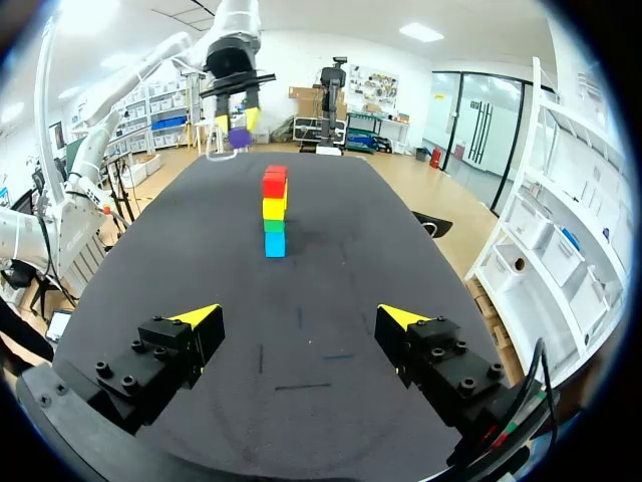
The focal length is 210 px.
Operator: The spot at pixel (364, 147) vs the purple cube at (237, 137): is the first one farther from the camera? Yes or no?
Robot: yes
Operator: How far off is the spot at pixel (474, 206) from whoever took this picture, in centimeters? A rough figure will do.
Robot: 262
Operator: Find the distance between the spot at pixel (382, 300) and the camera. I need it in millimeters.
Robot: 278
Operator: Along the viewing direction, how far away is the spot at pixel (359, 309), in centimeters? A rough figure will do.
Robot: 26
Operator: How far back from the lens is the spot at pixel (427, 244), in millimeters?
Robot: 392
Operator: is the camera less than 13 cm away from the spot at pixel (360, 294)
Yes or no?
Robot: no
